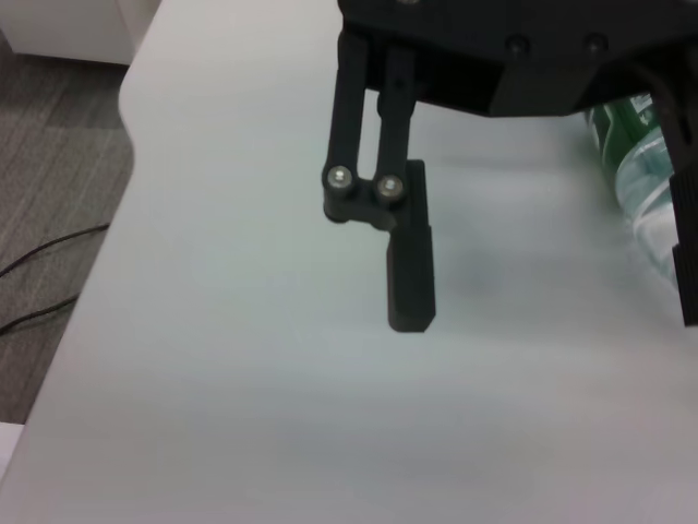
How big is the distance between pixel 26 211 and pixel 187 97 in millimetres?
1101

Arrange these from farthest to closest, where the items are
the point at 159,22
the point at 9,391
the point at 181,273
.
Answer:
the point at 9,391 → the point at 159,22 → the point at 181,273

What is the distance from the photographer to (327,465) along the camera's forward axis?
21.8 cm

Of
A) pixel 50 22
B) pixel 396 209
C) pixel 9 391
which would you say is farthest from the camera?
pixel 50 22

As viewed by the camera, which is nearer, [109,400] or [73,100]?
[109,400]

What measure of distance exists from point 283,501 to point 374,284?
0.09m

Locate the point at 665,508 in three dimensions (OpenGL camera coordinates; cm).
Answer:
(9.5, -7.5, -20.5)

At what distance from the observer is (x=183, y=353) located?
0.25 meters

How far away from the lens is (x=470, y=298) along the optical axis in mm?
252

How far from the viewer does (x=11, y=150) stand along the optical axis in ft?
4.54

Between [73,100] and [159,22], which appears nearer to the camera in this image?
[159,22]

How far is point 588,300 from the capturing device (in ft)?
0.82

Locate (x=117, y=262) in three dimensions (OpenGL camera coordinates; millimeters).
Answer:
(-98, 0, -272)

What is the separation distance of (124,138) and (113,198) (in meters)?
0.16

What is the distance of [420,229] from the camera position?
14.7 centimetres

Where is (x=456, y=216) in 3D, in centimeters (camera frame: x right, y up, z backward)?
(4.2, 2.0, -27.6)

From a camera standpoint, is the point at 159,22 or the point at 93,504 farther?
the point at 159,22

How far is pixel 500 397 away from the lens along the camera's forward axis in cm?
22.8

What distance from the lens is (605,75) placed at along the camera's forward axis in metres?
0.15

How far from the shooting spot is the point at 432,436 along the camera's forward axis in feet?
0.73

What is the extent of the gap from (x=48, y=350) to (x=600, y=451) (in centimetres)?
107.0

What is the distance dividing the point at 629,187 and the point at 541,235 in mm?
40

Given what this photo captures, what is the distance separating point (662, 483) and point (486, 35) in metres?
0.15
